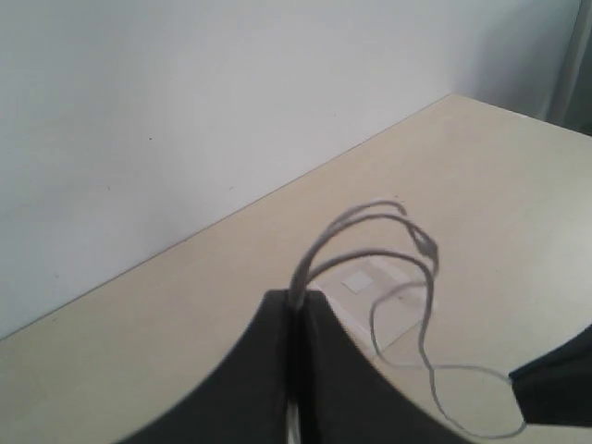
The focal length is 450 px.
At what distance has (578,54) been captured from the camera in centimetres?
118.7

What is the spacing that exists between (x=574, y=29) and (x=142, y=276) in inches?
47.04

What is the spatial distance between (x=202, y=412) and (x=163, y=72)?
1.642ft

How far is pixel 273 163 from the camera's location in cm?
69.3

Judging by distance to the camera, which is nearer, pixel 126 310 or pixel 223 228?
pixel 126 310

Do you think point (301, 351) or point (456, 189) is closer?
point (301, 351)

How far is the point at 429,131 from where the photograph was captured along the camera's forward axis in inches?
32.81

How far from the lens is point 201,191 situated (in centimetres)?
62.9

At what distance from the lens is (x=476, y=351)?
47.2 centimetres

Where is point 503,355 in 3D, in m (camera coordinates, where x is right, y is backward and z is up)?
(0.212, -0.466, -0.156)

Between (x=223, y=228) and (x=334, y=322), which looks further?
(x=223, y=228)

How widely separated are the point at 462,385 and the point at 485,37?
728mm

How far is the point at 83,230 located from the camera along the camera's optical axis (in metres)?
0.539

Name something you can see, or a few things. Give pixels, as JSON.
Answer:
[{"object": "clear case", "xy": [393, 310]}]

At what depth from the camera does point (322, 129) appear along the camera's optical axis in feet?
2.395

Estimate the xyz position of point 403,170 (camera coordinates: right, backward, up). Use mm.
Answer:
(177, -741, 50)

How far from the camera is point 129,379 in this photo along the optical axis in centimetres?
47.8

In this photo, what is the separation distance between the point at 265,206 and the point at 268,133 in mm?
112
